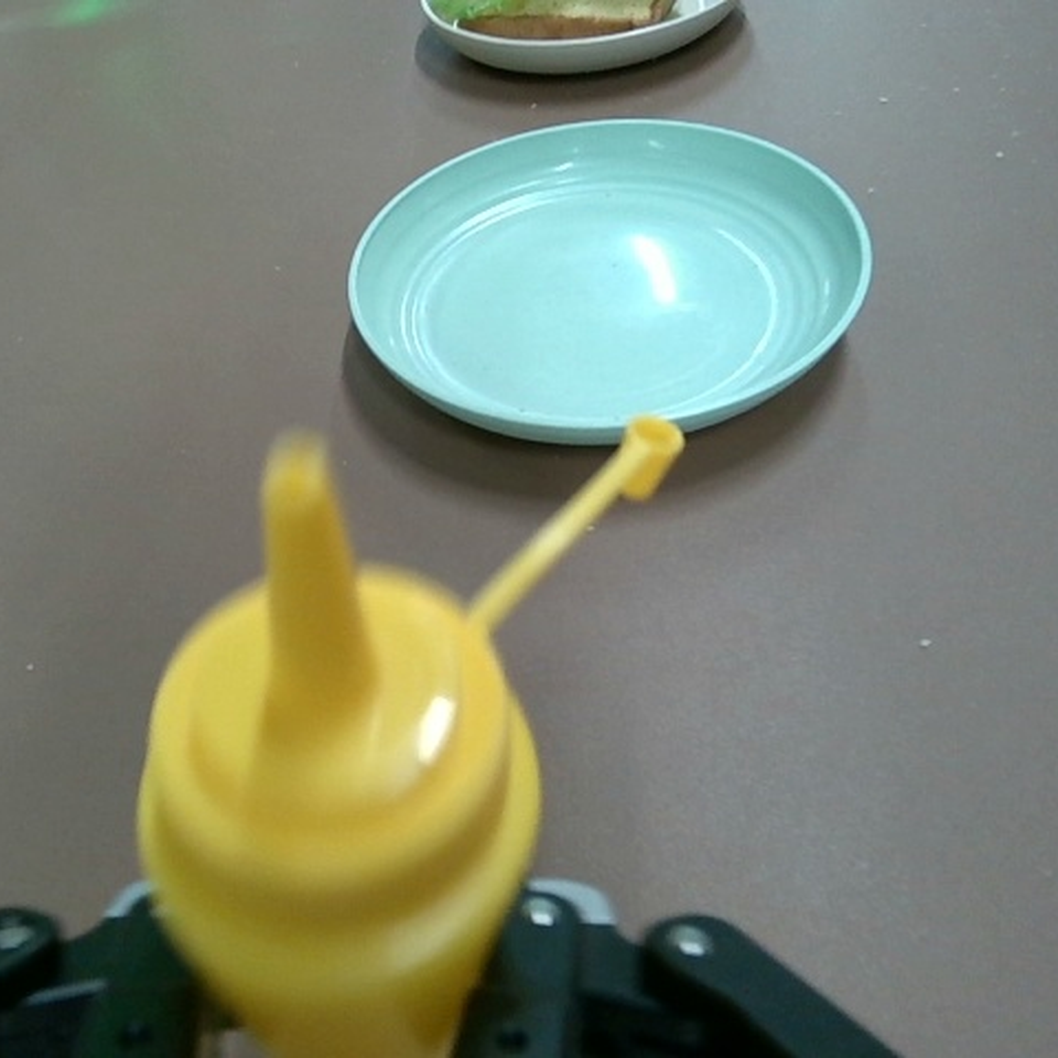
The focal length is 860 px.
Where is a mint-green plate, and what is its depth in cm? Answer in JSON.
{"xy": [571, 281], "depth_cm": 35.9}
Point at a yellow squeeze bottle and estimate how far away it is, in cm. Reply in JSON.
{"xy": [340, 792], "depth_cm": 11.5}
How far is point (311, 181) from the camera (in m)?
0.450
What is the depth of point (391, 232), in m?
0.372
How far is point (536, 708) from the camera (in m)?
0.247
